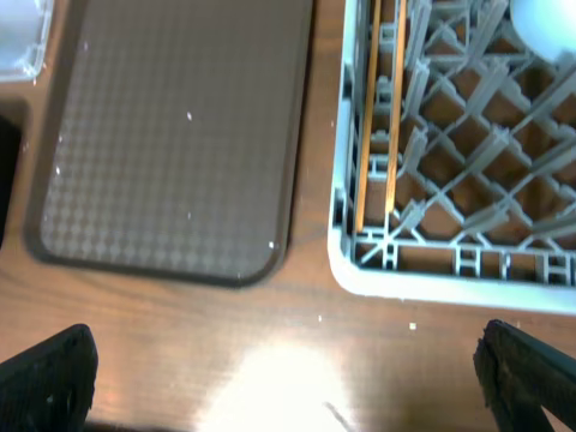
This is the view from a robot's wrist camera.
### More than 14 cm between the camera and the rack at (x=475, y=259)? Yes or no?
Yes

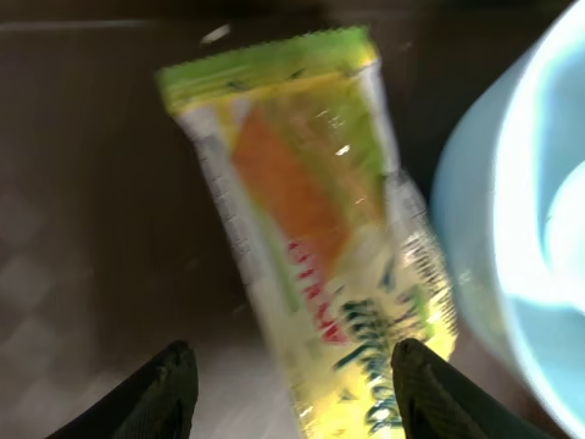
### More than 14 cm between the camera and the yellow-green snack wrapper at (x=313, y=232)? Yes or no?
No

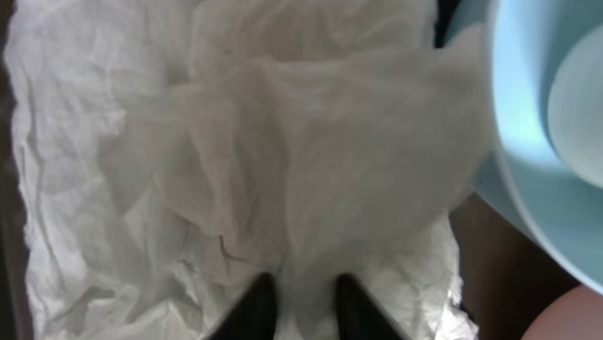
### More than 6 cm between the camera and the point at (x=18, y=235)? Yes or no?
Yes

